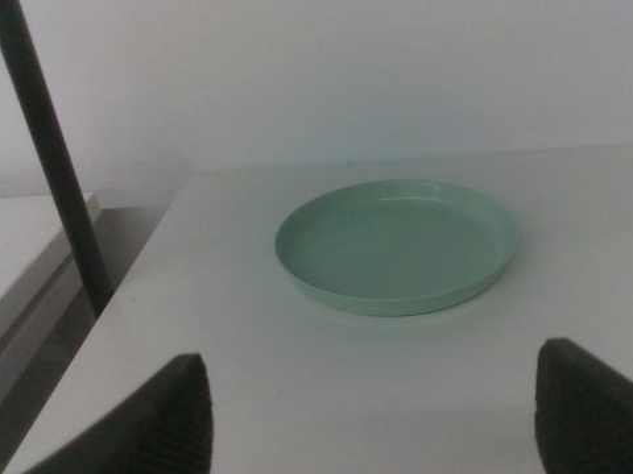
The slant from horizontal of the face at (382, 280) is 0 deg.
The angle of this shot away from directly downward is 61 deg.
